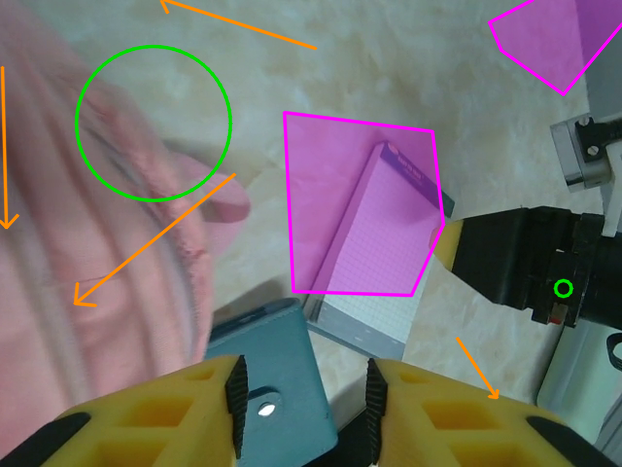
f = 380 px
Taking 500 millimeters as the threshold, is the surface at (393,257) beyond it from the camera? no
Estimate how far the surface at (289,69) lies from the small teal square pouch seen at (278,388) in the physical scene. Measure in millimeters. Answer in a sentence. I'd say 209 millimeters.
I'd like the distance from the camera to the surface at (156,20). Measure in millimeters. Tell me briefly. Somewhere near 212 millimeters.
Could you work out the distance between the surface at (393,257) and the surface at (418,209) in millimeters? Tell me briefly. Around 47 millimeters, point to point.
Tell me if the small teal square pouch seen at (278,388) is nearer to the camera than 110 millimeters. no
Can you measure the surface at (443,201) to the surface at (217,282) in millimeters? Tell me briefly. About 202 millimeters, straight-line.
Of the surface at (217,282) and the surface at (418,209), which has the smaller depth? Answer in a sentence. The surface at (217,282) sits closer.
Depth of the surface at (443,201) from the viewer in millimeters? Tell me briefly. Maybe 324 millimeters.
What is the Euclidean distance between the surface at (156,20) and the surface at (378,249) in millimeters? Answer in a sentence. They're about 207 millimeters apart.
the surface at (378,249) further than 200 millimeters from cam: yes
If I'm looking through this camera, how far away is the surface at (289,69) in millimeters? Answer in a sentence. The camera is 257 millimeters from the surface at (289,69).
